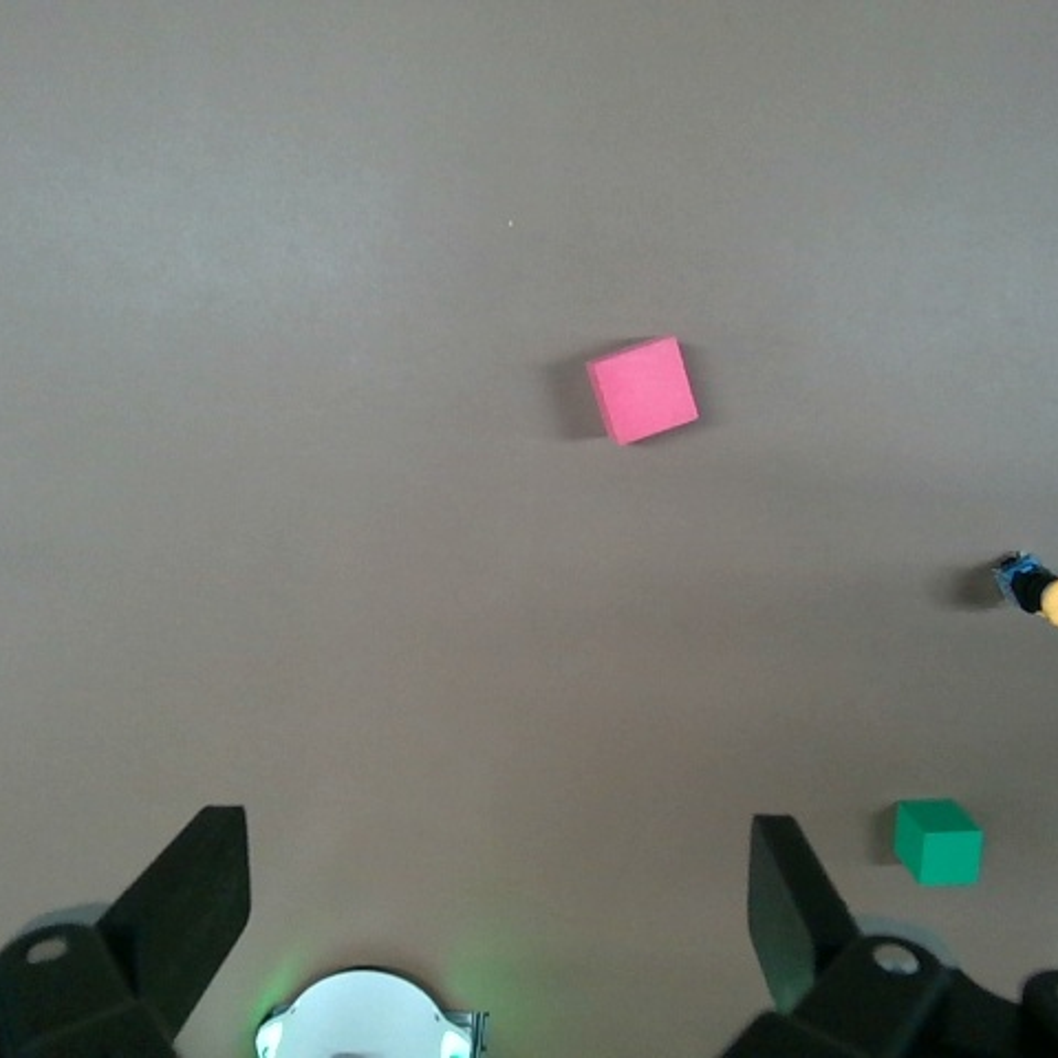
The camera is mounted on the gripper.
To grasp the green cube seen at (935, 836), what opening width is needed?
a. 2.6 inches
b. 1.3 inches
a. 2.6 inches
